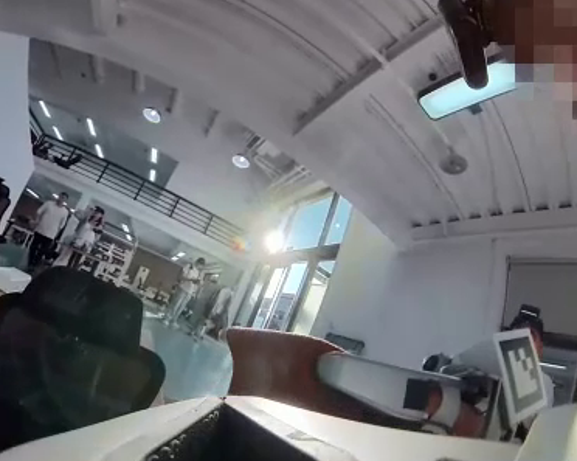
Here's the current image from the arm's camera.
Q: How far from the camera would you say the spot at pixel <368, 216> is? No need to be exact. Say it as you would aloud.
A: two hundred eighty-nine centimetres
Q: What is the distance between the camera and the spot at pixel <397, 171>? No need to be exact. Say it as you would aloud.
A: two hundred forty-six centimetres
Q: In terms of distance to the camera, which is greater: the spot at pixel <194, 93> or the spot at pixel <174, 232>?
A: the spot at pixel <174, 232>
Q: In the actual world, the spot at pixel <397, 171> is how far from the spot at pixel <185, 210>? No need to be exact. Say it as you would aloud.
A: six hundred centimetres
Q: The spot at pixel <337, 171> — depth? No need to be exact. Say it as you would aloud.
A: two hundred fifty-four centimetres
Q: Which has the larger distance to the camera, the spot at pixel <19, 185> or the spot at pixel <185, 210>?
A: the spot at pixel <185, 210>
